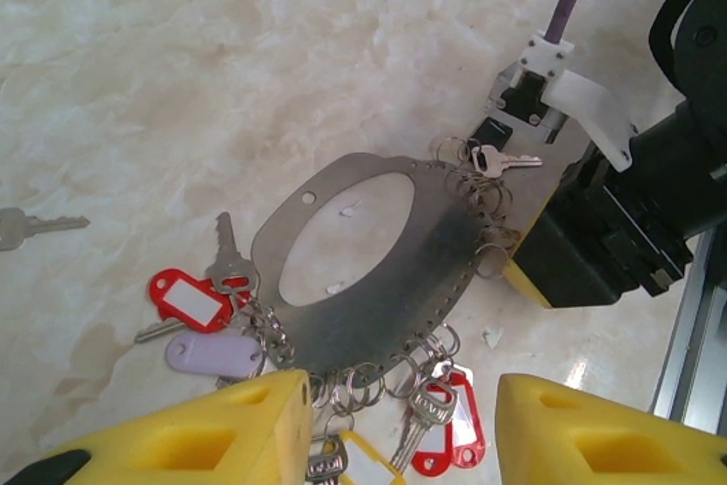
Query: If a pan meant to centre the red-tagged key at (184, 298) went the right way but far too far, which edge of the view would the red-tagged key at (184, 298) drift toward, left or right?
Result: Right
Query: Pushing the red-tagged key at (184, 298) leftward: does that bring it nearer the image centre?
Result: No
